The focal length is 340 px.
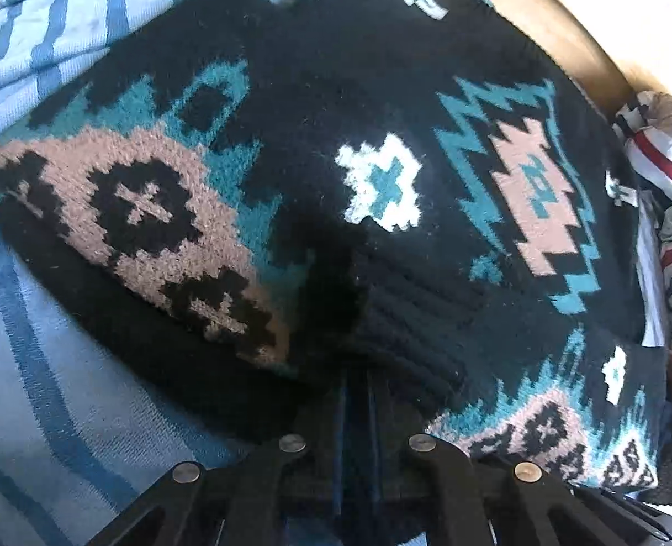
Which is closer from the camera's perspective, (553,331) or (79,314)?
(79,314)

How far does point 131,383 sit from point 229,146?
0.086 metres

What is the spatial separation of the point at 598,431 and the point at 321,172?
234 mm

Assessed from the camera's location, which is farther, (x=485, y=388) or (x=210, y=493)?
(x=485, y=388)

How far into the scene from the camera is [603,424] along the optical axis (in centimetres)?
16.2

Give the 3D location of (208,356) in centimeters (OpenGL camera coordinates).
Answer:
(-4.1, -2.7, -10.2)

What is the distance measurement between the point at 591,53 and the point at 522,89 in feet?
1.343

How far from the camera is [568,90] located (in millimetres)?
306

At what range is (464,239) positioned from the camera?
0.177 meters

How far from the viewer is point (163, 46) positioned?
3.72 inches

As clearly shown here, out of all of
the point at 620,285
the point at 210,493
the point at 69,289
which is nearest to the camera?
the point at 210,493

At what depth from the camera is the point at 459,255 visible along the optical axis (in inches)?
6.74

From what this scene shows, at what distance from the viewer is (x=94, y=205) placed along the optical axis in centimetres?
8.3

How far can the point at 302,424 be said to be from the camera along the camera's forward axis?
0.281ft

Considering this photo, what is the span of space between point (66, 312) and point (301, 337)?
0.085m

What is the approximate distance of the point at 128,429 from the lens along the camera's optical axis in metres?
0.087

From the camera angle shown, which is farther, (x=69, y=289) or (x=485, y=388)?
(x=485, y=388)

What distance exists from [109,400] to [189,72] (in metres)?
0.115

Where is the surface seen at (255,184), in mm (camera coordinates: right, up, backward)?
(-27, 30, -111)

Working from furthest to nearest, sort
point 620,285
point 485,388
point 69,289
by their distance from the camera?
point 620,285 → point 485,388 → point 69,289

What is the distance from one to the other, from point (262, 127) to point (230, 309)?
6.5 centimetres

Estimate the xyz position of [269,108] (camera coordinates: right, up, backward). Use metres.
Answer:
(-0.026, 0.063, -0.118)

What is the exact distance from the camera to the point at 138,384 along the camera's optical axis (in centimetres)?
9.4
